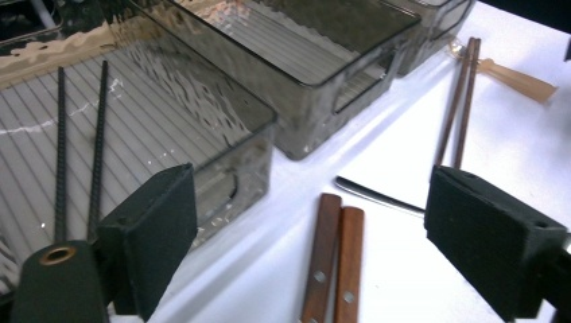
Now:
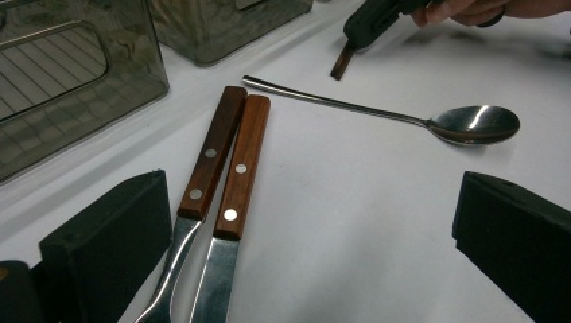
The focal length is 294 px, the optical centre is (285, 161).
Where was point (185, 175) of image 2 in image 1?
[293, 292]
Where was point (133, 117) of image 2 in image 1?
[240, 220]
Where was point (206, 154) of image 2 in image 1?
[316, 277]
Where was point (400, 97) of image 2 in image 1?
hidden
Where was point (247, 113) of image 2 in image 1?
[346, 229]
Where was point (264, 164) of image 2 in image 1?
[362, 284]
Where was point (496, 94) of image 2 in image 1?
out of view
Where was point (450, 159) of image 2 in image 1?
hidden
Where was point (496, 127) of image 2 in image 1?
out of view
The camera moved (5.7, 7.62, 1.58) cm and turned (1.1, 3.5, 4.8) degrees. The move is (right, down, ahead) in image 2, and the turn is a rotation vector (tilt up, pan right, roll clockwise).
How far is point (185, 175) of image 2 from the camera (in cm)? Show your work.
Match in image 1: (293, 292)
Lens distortion: small
Without the rotation = (293, 292) rotated by (-1.1, -3.5, -4.8) degrees = (286, 298)
Disparity in y = 298 - 175 = 123 px
Pixels from centre = 298 - 161 = 137 px
Depth = (focal length * move down - pixels from centre * move ahead) / disparity = (294 * 7.62 - 137 * 1.58) / 123 = (2240.28 - 216.46) / 123 = 2023.82 / 123 = 16.5 cm
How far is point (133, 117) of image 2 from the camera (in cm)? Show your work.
Match in image 1: (240, 220)
Lens distortion: small
Without the rotation = (240, 220) rotated by (-1.1, -3.5, -4.8) degrees = (227, 231)
Disparity in y = 231 - 117 = 114 px
Pixels from centre = 231 - 161 = 70 px
Depth = (focal length * move down - pixels from centre * move ahead) / disparity = (294 * 7.62 - 70 * 1.58) / 114 = (2240.28 - 110.6) / 114 = 2129.68 / 114 = 18.7 cm
